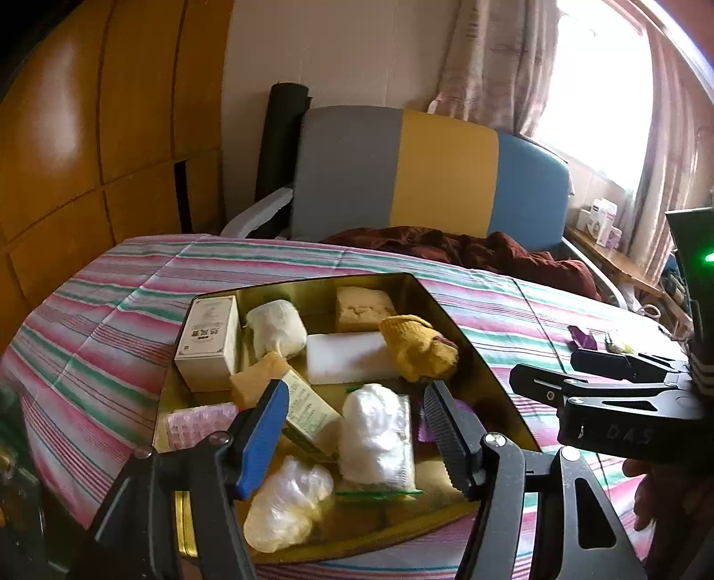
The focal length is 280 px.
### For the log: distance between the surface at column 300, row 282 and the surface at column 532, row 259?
652 mm.

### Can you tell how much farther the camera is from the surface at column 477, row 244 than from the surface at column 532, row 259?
173 mm.

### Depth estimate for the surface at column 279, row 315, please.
281 mm.

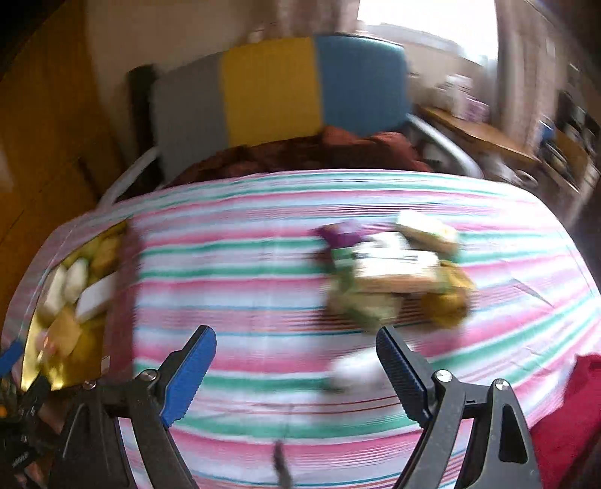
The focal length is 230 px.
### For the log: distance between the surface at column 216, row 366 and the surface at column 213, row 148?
924 mm.

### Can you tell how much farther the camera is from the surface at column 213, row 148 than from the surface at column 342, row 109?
117 mm.

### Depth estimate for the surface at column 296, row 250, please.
296 mm.

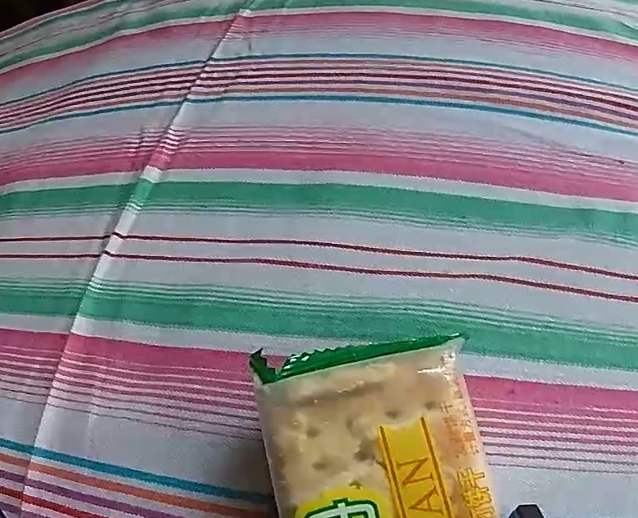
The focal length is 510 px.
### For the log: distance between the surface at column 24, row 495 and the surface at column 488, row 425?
141 mm.

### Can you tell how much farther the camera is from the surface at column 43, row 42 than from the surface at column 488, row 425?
180 mm.

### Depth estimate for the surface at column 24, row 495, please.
126 mm.

